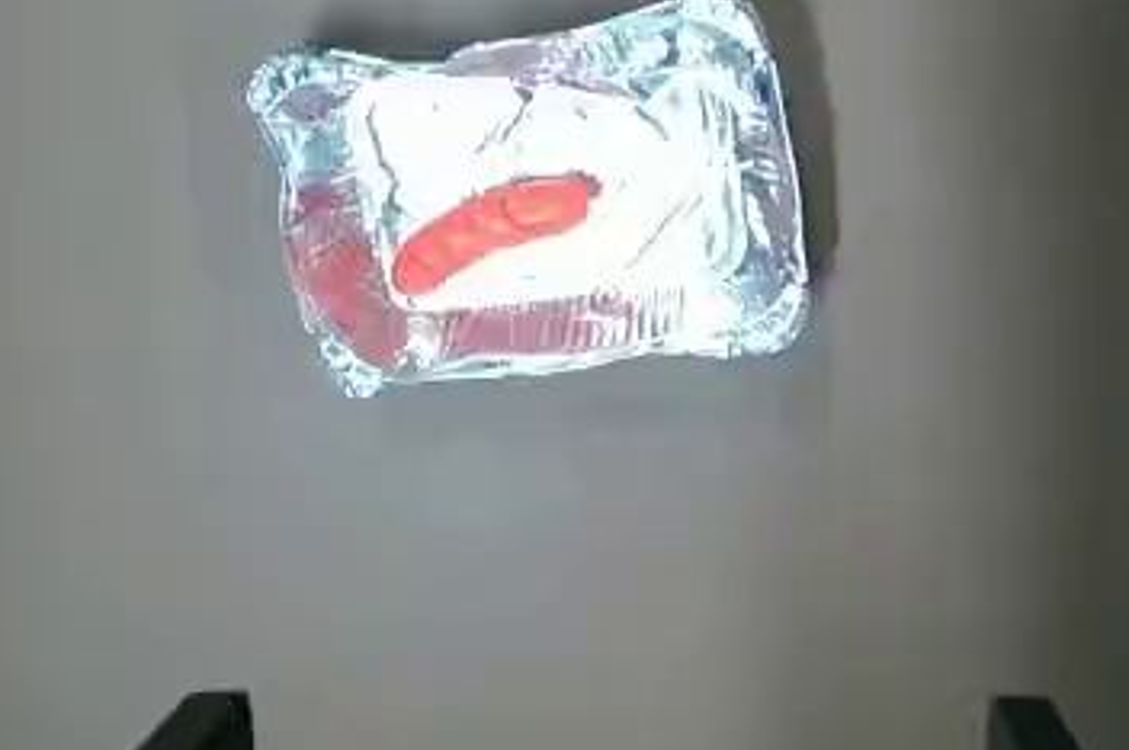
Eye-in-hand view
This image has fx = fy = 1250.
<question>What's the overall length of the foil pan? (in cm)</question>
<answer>Best guess, 22.8 cm.</answer>
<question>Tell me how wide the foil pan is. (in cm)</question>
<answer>Around 14.7 cm, I'd say.</answer>
